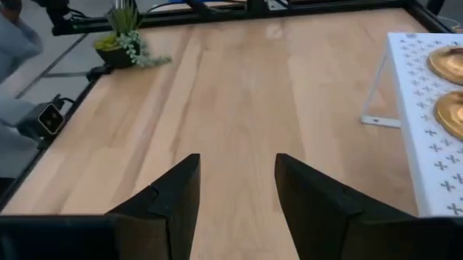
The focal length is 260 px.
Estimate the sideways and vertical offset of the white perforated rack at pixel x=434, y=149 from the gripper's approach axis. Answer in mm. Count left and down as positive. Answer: -152, 29
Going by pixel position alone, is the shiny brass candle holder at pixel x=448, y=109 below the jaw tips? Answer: no
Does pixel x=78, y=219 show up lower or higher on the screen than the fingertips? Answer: lower
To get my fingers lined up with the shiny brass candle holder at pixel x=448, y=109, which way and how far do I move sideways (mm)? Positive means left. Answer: -182
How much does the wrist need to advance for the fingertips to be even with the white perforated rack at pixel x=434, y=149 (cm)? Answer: 7.0
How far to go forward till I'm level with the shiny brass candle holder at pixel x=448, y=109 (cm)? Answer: 10.0
